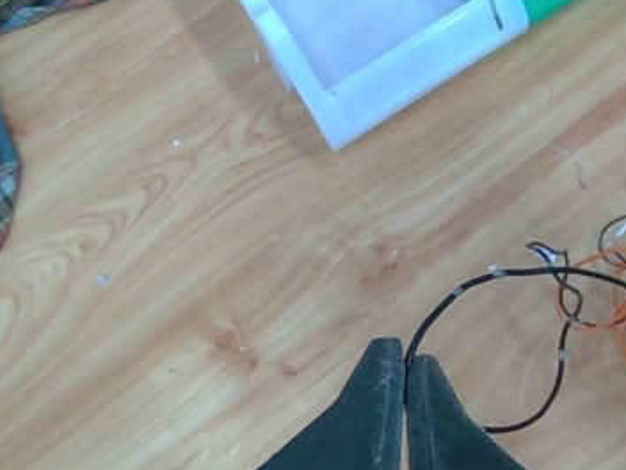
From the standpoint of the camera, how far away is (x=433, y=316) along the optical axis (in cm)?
38.6

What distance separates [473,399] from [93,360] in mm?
197

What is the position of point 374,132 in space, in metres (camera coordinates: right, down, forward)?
(0.034, -0.055, 0.416)

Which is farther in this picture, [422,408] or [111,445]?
[111,445]

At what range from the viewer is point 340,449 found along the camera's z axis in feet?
0.303

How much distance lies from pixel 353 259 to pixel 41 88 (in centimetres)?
20.3

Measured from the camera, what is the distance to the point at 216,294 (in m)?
0.409

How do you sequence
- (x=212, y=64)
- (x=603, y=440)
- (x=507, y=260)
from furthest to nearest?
(x=212, y=64), (x=507, y=260), (x=603, y=440)

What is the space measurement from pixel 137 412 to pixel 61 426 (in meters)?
0.040

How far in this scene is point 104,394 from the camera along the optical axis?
40.6 cm

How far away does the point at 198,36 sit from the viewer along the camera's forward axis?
44.8cm

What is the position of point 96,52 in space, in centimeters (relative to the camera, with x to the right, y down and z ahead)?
(-12.0, -10.2, 45.5)

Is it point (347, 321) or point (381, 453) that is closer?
point (381, 453)

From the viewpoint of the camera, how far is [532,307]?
380 mm

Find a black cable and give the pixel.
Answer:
[518, 273]

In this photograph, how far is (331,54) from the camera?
0.429 meters

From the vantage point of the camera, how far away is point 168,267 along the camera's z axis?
0.417m

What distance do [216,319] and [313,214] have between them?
7.5 cm
